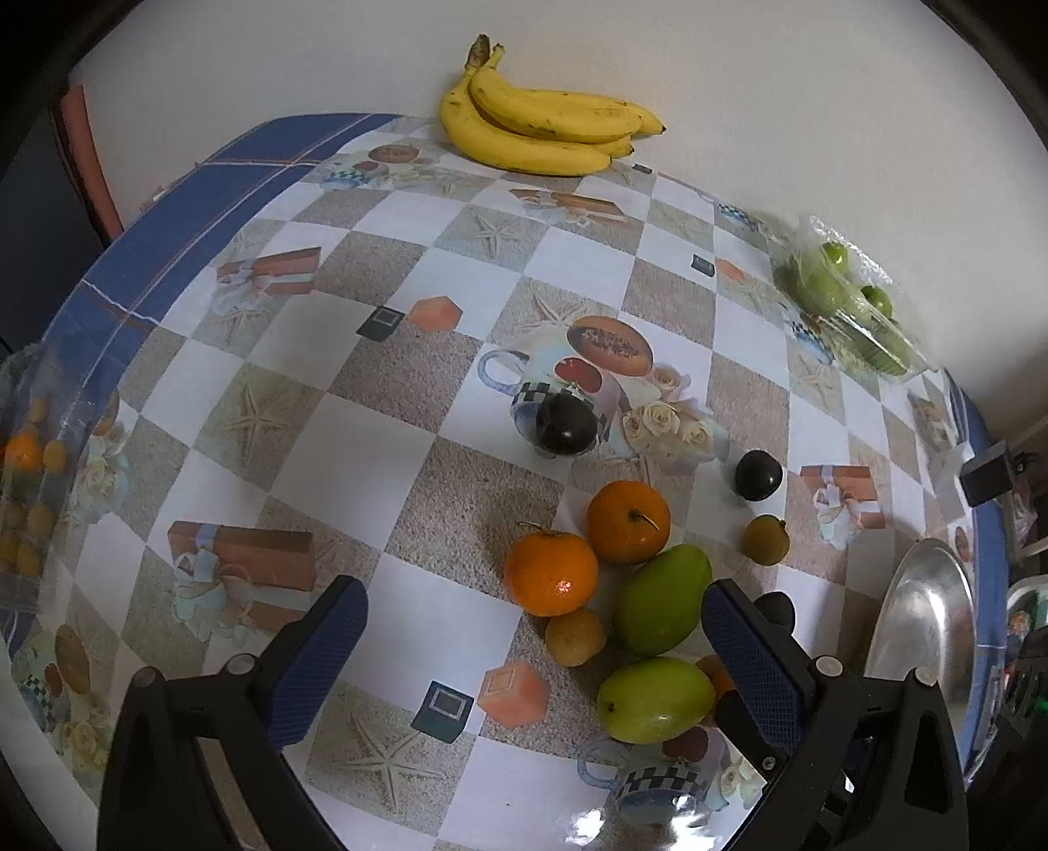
[request] Which is physically smaller: the yellow fruit near [576, 636], or the orange near [551, 568]?
A) the orange
B) the yellow fruit
[reply] B
[request] Which way, up or down in the image, would the yellow fruit near [576, 636] have to slide to end up at the dull dark fruit near [758, 474]?
A) down
B) up
[reply] B
[request] Pick the yellow fruit near [576, 636] as your reference: is the dull dark fruit near [758, 474] to the left or to the right in the frame?
A) left
B) right
[reply] B
